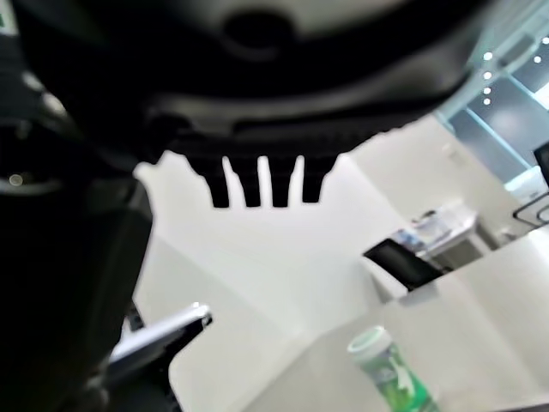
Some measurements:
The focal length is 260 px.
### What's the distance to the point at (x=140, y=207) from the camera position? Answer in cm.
I'd say 6.4cm.

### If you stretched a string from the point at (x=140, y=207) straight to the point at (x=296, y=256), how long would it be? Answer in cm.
Best guess: 98.5cm.

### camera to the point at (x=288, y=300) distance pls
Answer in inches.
Roughly 36.3in from the viewpoint.

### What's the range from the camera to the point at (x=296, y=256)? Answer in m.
Approximately 1.027m.

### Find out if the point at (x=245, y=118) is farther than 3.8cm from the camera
yes

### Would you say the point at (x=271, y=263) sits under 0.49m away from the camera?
no

